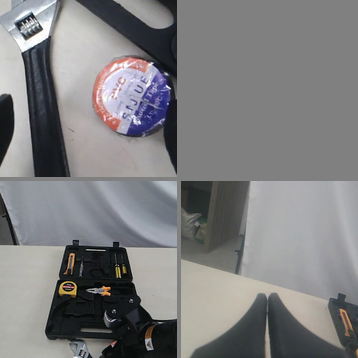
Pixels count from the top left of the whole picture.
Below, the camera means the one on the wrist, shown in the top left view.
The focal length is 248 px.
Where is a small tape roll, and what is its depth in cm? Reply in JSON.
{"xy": [133, 95], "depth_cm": 16.4}
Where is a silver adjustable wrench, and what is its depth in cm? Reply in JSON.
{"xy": [36, 42], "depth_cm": 18.4}
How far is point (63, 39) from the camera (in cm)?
18.9
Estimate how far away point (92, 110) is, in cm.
17.5
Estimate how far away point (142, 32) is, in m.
0.16
